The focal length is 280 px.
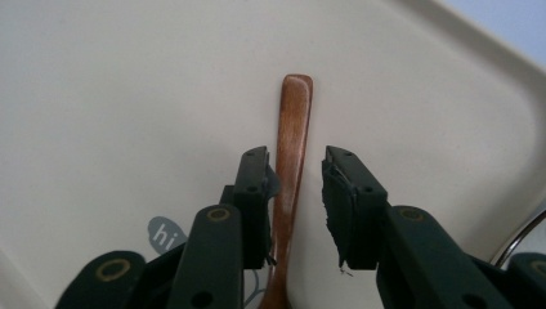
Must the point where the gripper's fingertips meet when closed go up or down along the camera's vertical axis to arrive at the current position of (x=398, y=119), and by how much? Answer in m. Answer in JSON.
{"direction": "up", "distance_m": 0.024}

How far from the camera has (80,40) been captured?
17.3 cm

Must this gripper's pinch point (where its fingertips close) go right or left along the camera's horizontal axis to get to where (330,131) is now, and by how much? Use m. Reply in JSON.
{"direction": "right", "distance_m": 0.021}

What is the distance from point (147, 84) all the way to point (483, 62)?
180 millimetres

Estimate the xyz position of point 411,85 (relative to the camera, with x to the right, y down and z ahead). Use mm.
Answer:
(71, -35, 143)

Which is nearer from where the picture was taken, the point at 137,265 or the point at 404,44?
the point at 137,265

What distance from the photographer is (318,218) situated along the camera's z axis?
0.466ft

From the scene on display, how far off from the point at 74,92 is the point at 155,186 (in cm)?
8.0

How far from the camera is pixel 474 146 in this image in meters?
0.136

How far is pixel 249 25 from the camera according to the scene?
0.521 feet

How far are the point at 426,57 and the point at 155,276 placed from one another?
154 mm

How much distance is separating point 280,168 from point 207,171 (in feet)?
0.130

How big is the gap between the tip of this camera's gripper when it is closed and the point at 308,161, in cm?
3.5

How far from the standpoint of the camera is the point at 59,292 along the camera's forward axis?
0.159 m

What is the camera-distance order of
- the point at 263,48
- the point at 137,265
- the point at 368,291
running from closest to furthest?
the point at 137,265
the point at 368,291
the point at 263,48

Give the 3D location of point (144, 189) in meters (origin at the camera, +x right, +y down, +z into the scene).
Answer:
(-0.072, 0.020, 0.157)

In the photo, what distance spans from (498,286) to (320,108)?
106 mm

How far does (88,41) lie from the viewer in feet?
0.566

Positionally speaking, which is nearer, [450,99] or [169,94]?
[450,99]

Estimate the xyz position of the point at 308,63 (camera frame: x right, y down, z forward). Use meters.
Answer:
(0.019, -0.049, 0.152)

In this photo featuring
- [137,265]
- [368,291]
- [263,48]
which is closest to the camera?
[137,265]

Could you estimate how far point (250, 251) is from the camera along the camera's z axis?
76 mm

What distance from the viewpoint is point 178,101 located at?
16.0cm

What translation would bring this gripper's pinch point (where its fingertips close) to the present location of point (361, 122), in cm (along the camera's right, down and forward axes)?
(3.7, -2.3, 3.2)

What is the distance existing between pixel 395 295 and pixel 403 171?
0.281ft

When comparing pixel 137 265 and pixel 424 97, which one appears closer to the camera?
pixel 137 265

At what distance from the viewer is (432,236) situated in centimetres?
6.3
